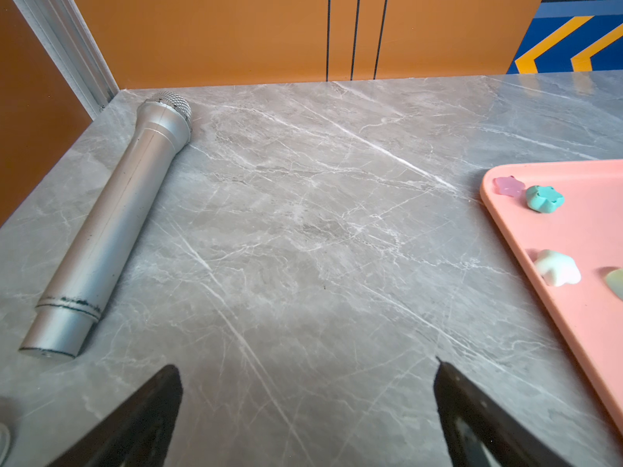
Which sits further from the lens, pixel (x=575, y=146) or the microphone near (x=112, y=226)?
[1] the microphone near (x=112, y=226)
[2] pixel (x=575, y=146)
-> 2
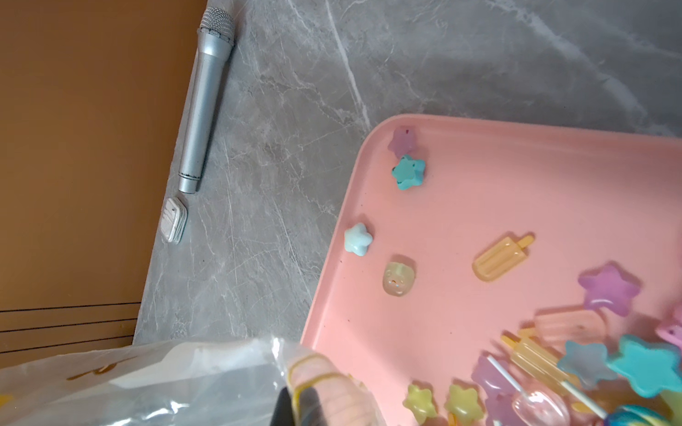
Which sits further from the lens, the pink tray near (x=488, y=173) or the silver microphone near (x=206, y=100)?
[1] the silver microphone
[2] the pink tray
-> 1
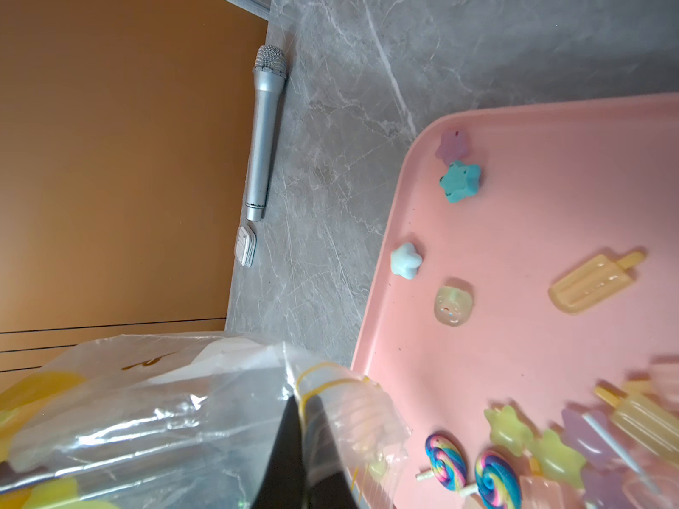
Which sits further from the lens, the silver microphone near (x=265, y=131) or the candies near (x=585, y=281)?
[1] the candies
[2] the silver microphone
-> 2
